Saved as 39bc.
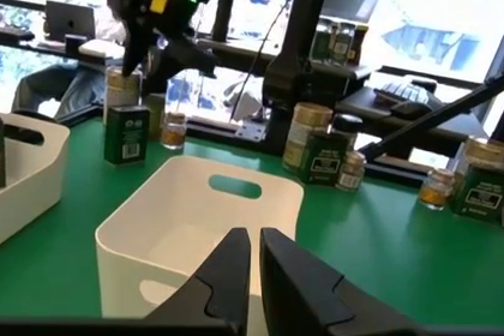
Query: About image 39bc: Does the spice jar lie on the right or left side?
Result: right
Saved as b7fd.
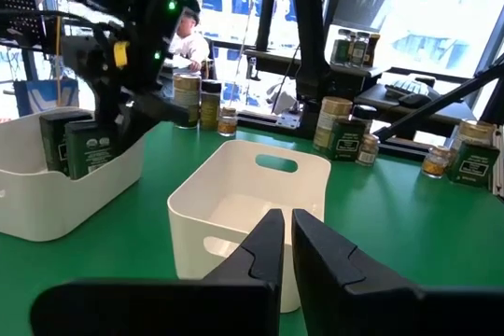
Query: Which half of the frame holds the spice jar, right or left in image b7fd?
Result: right
